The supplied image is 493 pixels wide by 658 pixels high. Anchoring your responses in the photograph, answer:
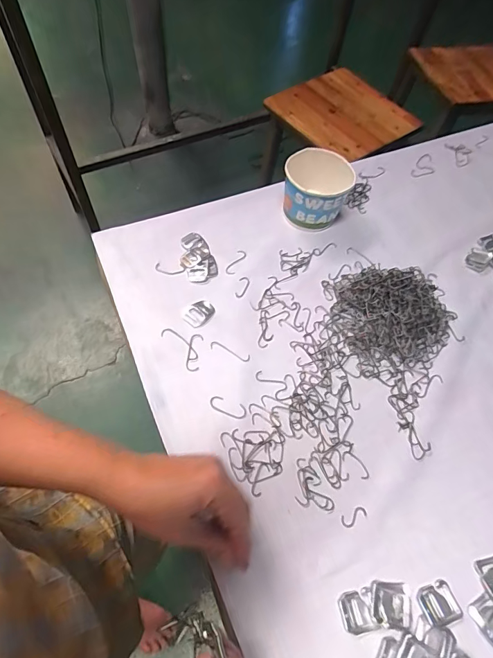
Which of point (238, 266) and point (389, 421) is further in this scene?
point (238, 266)

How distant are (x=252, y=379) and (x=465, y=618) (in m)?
0.30

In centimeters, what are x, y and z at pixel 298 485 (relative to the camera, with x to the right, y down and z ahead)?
(5.4, 16.1, 40.4)

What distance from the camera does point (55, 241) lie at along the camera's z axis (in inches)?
65.88

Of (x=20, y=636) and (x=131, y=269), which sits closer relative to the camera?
(x=20, y=636)

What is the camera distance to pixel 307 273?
53.6 centimetres

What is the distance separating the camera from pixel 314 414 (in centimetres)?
44.1

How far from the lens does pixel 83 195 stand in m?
1.39

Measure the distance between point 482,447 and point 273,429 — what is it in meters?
0.23

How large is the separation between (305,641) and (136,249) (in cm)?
47.1

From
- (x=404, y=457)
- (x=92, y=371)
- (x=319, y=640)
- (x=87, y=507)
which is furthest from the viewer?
(x=92, y=371)

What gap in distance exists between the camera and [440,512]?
1.302ft

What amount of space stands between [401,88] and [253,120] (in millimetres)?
490

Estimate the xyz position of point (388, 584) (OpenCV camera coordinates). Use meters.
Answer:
(0.131, 0.236, 0.363)

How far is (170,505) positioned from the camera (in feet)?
0.95

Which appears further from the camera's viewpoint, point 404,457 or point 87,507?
point 87,507

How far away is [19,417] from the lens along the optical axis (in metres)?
0.30

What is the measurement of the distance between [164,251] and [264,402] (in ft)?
0.81

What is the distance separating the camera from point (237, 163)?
1.79 m

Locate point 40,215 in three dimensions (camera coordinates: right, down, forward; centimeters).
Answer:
(-89.2, -49.3, 170.5)

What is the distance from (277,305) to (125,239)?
0.23m

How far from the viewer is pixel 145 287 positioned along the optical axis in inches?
20.07

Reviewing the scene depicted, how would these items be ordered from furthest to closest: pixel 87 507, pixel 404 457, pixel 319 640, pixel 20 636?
pixel 87 507, pixel 404 457, pixel 319 640, pixel 20 636
